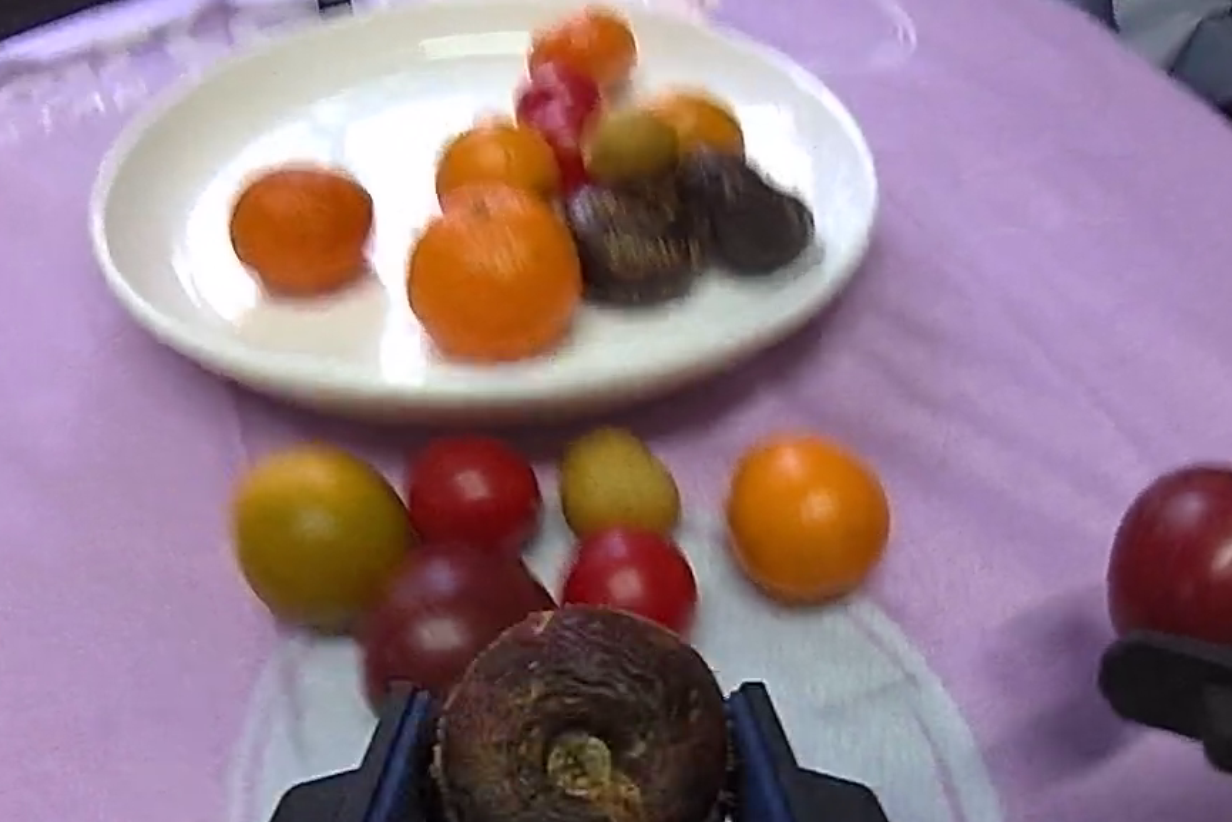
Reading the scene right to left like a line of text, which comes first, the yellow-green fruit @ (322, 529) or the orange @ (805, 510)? the orange
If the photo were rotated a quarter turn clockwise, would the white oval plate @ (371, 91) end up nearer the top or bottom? top
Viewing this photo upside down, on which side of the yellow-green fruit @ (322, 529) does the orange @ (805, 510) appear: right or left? left
